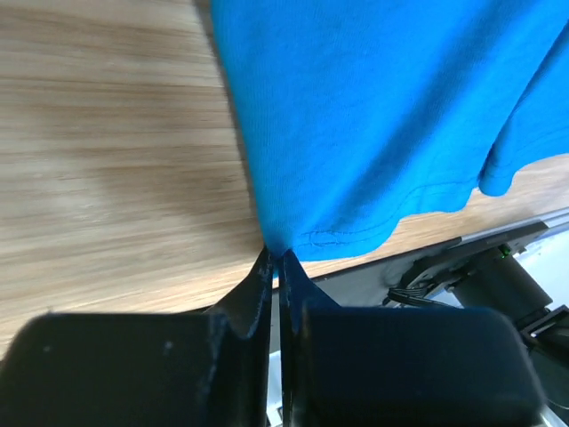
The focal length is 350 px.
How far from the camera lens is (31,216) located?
8.4 cm

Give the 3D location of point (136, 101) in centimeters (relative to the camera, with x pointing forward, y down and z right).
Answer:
(7.3, -2.4, -3.1)

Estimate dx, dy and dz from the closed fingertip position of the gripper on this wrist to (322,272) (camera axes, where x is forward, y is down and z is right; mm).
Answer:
(52, 15, 25)

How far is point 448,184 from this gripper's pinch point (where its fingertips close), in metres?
0.090

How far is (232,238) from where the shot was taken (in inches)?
5.14

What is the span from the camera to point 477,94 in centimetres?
11.4

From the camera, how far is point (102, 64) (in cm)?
6.4

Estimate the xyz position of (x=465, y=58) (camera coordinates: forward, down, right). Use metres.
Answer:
(0.100, -0.046, 0.052)

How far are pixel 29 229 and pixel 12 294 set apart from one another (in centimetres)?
3.1

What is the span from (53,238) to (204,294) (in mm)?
76

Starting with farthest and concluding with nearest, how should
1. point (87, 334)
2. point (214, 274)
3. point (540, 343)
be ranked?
point (540, 343) → point (214, 274) → point (87, 334)

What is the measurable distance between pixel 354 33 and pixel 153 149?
5.5 centimetres

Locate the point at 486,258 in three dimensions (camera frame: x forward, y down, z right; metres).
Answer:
(0.302, 0.038, 0.176)

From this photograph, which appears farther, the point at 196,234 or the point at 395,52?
the point at 196,234

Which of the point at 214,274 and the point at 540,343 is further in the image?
the point at 540,343

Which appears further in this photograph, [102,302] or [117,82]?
[102,302]

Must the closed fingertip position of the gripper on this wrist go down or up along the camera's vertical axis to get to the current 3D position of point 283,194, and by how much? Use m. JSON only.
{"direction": "up", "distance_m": 0.025}

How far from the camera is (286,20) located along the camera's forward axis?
7.1 centimetres

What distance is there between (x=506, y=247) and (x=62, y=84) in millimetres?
348

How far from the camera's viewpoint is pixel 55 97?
65 millimetres

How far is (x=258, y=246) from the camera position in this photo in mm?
144

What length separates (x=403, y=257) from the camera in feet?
0.785

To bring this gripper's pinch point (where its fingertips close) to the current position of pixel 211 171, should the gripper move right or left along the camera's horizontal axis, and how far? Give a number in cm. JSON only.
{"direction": "left", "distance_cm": 1.8}

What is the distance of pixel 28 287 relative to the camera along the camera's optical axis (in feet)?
0.340

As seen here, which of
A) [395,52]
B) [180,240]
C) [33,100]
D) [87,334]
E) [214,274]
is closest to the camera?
[87,334]

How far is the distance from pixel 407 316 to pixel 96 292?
117 mm

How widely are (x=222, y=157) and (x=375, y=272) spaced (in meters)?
0.172
